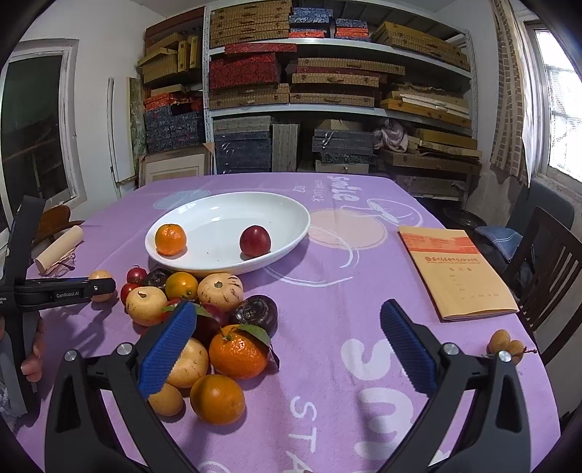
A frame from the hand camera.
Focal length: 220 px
Which has the larger depth value, the spot at pixel (213, 423) or the spot at pixel (310, 161)? -> The spot at pixel (310, 161).
Roughly how far is the spot at pixel (310, 161) from the spot at pixel (213, 423) in the actual scene? Measure in m. -> 1.527 meters.
What is the true 3D distance from the spot at pixel (322, 88) to the spot at pixel (314, 299)? Measure in m. -> 1.366 meters.
What's the z-distance of the spot at pixel (322, 88) from the camera? Measure in m. -> 1.145 meters.
Find the depth of the spot at pixel (337, 304). Measure in m. -> 0.227 meters.
Find the distance between the spot at pixel (378, 139) and the camera. Measure in m. -> 1.343 meters.
Is it the spot at pixel (314, 299) or the spot at pixel (216, 179) that's closer to the camera? -> The spot at pixel (314, 299).
